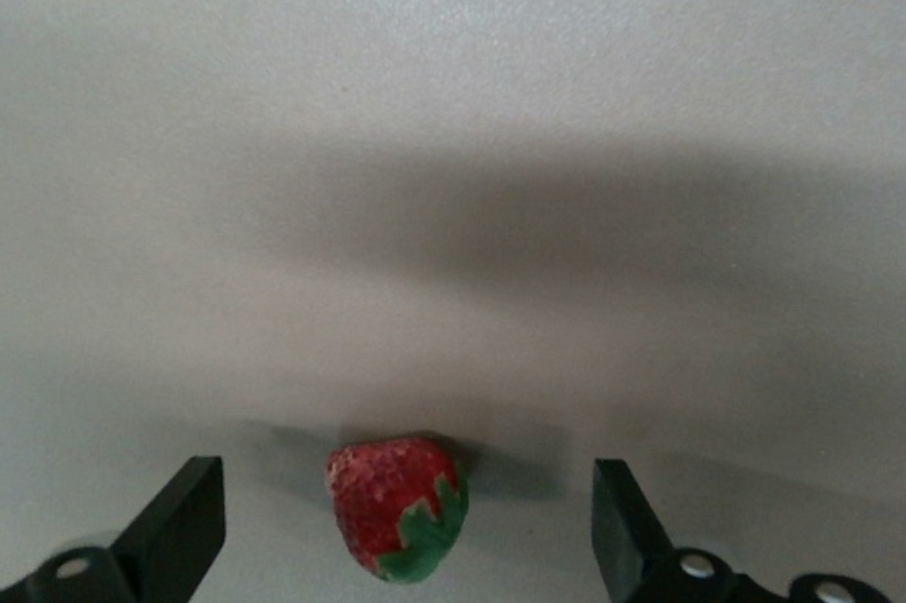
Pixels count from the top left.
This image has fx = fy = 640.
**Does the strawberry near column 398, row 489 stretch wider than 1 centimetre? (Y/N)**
Y

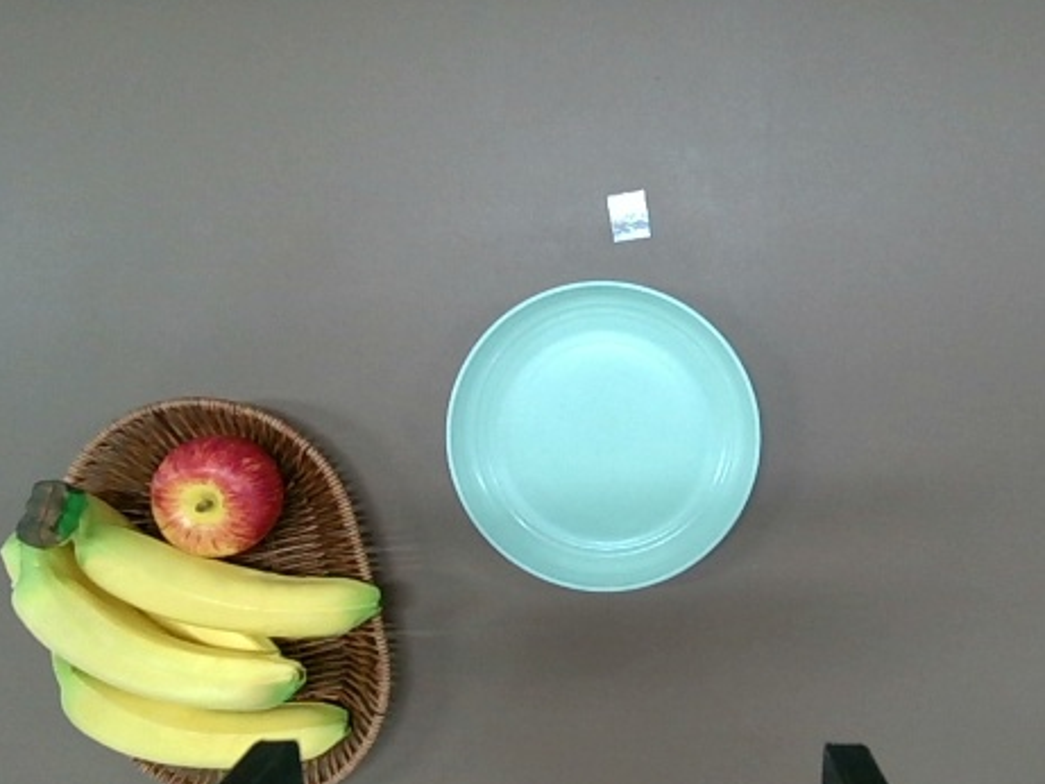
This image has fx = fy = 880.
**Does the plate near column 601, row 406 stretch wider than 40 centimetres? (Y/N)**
N

